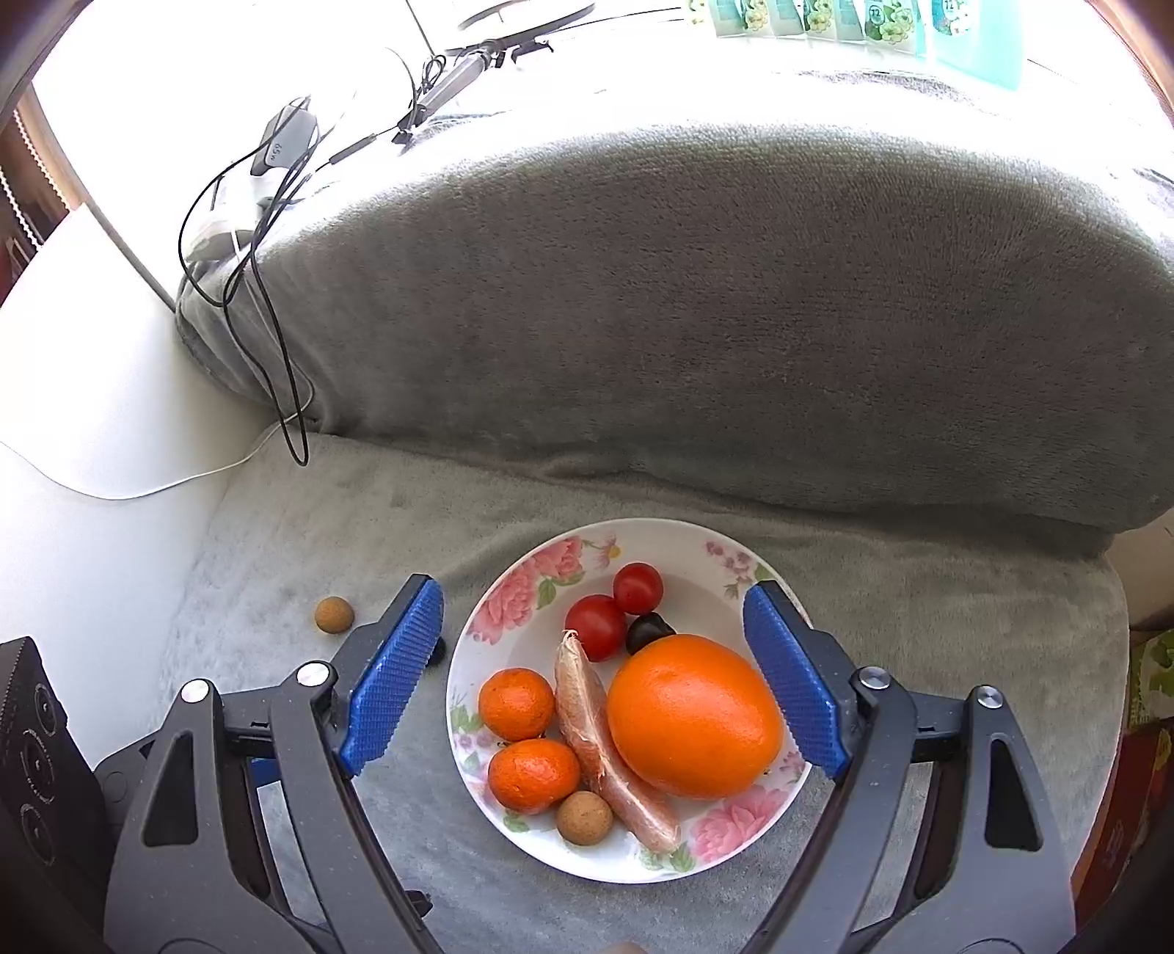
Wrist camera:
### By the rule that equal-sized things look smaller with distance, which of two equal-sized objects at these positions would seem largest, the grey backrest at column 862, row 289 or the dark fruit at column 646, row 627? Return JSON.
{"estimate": "the grey backrest"}

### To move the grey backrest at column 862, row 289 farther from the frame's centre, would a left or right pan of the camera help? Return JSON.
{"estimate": "left"}

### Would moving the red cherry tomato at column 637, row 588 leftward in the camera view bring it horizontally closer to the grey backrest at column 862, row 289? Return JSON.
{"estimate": "no"}

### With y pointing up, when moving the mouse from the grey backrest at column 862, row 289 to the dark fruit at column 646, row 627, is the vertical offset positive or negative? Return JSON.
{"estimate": "negative"}

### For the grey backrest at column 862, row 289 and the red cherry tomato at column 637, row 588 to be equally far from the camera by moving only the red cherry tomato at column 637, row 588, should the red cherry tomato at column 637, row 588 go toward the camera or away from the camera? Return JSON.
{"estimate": "toward the camera"}

